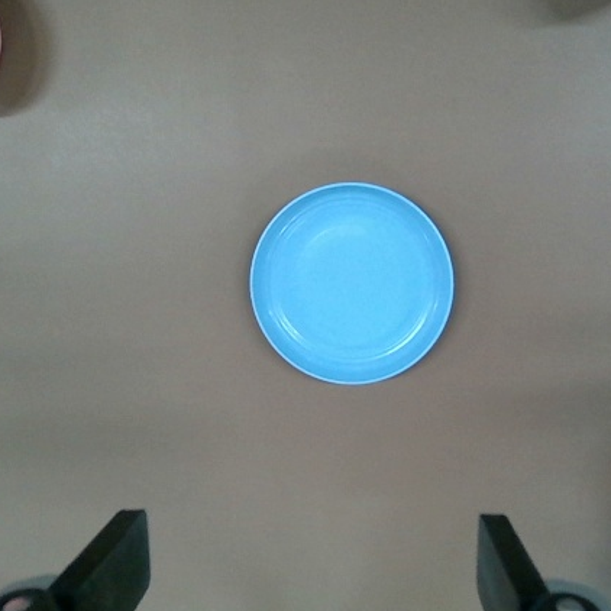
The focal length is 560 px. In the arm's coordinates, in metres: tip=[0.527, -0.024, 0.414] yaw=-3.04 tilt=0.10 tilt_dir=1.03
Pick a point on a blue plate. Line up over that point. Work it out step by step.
Blue plate: at (354, 277)
Going straight down, the gripper lands at: (365, 302)
Error right in the picture ≈ -0.011 m
Error up in the picture ≈ 0.026 m
Picture right, in the arm's axes = (cos(yaw), sin(yaw)) = (cos(-3.04), sin(-3.04)) = (-0.995, -0.101)
Picture up, in the arm's axes = (-sin(yaw), cos(yaw)) = (0.101, -0.995)
Move = error right * picture right + error up * picture up = -0.011 * (-0.995, -0.101) + 0.026 * (0.101, -0.995) = (0.014, -0.025) m
Goal = tip + move = (0.527, -0.024) + (0.014, -0.025) = (0.541, -0.049) m
Length of the move = sqrt(0.014^2 + (-0.025)^2) = 0.029 m
Lined up already (within 0.02 m)? 0.029 >= 0.02, so no
